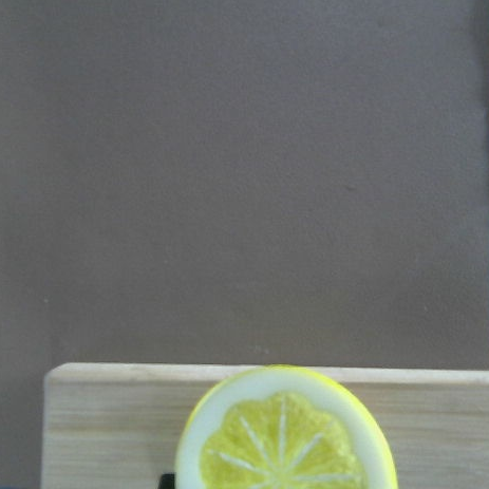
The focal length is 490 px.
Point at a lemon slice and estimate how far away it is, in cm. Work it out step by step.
Location: (276, 426)
Edge pixels: (185, 427), (378, 427)
Span in pixels = 378 - 185 = 193 px
True span ≈ 5.0 cm
Depth = focal length × true span / span in pixels = 490 × 5.0 / 193 = 12.7 cm
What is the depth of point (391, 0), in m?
0.18
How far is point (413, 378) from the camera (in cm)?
16.0
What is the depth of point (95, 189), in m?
0.19
